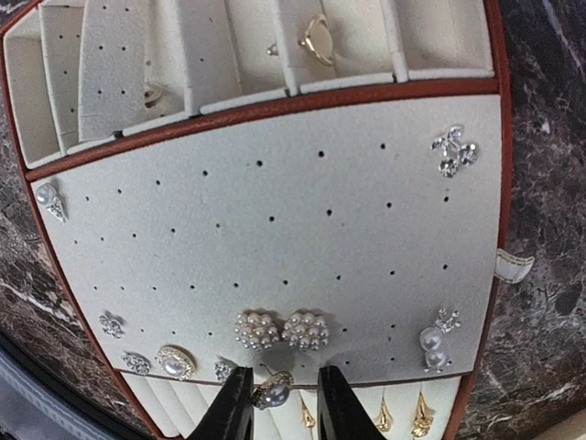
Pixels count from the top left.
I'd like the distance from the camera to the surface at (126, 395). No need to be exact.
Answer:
Around 13 centimetres.
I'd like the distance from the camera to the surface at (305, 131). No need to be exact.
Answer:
Around 7 centimetres.
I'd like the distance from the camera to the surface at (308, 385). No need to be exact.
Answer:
Around 10 centimetres.
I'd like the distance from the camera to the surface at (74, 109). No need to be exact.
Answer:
Around 8 centimetres.
